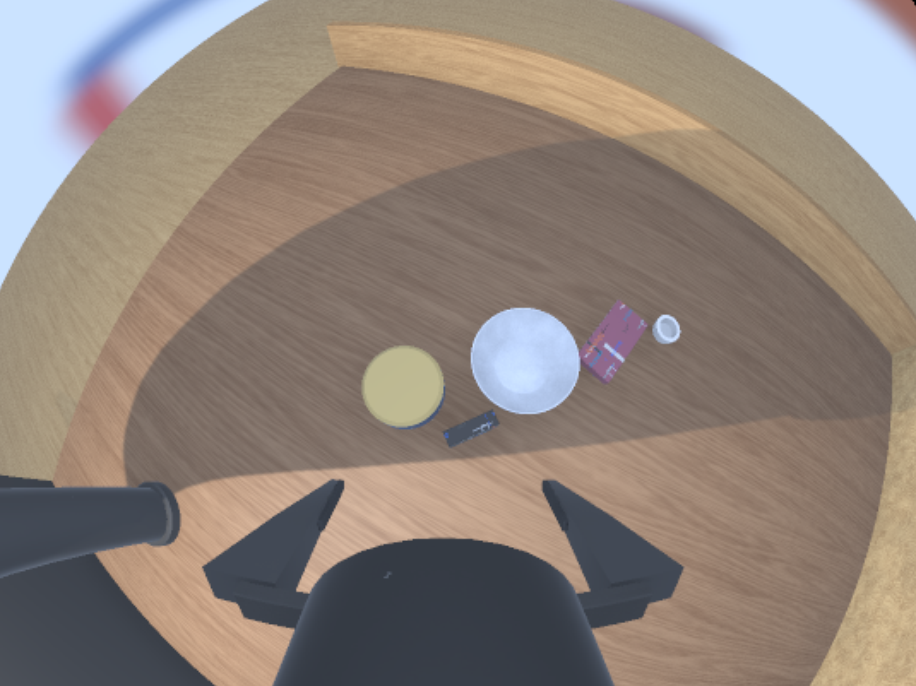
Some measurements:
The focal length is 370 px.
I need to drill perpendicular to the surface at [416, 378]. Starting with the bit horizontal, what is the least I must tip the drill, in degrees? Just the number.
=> 90
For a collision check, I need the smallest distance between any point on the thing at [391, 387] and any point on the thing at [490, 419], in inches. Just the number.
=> 0.8
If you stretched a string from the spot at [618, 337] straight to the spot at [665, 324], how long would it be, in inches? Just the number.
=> 3.1
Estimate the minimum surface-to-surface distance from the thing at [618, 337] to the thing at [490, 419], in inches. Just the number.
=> 4.5
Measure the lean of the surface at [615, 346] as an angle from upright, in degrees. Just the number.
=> 90
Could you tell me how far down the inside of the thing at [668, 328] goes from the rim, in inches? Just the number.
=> 0.5
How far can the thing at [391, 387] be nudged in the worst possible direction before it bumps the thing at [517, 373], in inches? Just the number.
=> 1.2
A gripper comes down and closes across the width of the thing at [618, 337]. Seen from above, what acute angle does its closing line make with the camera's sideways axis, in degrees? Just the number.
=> 44
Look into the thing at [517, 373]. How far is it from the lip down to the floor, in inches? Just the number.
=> 1.1
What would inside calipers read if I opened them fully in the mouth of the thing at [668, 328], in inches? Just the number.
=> 1.0
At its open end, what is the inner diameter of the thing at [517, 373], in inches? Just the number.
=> 4.4
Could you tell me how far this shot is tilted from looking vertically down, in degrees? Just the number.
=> 19
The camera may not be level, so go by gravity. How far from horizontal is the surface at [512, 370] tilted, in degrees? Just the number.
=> 0
